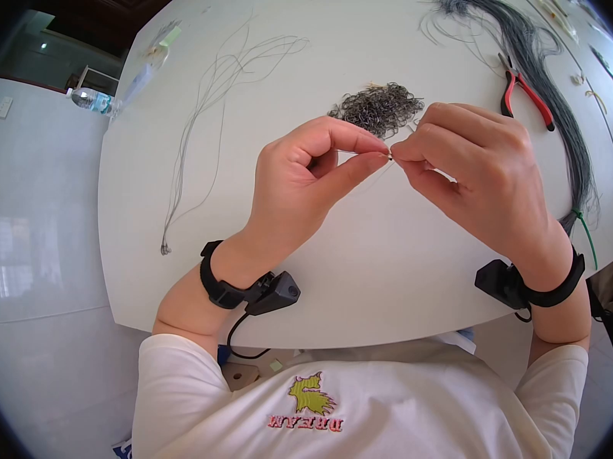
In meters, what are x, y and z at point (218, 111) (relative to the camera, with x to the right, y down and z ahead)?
(-0.136, -0.183, 0.311)

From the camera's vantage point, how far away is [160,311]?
0.837ft

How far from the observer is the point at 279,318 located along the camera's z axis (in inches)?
11.00

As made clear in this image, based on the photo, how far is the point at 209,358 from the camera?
230 millimetres

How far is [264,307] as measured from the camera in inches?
10.09

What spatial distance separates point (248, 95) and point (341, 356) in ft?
1.307

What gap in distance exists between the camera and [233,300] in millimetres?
214

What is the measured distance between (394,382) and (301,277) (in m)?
0.158

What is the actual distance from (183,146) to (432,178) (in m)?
0.370

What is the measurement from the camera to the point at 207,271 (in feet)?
0.695

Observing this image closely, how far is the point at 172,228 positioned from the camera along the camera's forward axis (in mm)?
347

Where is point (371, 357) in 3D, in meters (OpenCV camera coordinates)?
(0.087, 0.175, 0.276)

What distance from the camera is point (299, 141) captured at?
14.8 centimetres

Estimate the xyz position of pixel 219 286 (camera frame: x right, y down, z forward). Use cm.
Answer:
(-8.1, 5.3, 20.5)

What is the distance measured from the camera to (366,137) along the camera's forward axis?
0.150 meters
